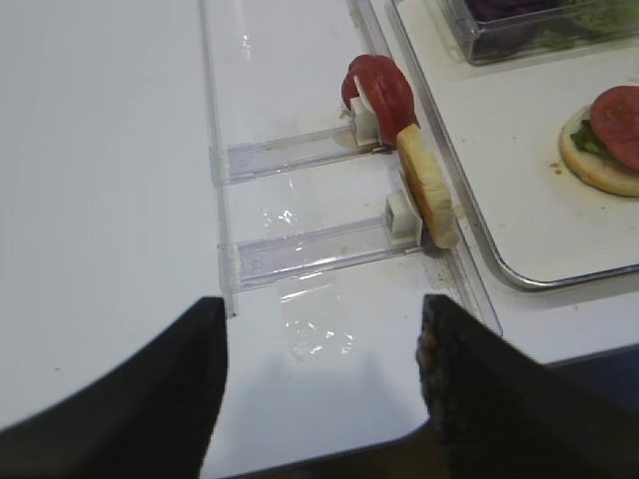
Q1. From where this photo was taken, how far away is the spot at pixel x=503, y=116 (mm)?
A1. 434mm

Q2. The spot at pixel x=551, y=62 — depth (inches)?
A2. 18.2in

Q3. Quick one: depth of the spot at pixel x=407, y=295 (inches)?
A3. 14.0in

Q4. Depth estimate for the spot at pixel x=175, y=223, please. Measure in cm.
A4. 40.6cm

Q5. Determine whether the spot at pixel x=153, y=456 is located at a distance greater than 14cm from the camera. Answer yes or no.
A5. no

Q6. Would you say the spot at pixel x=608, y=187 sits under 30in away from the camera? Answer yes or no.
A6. yes

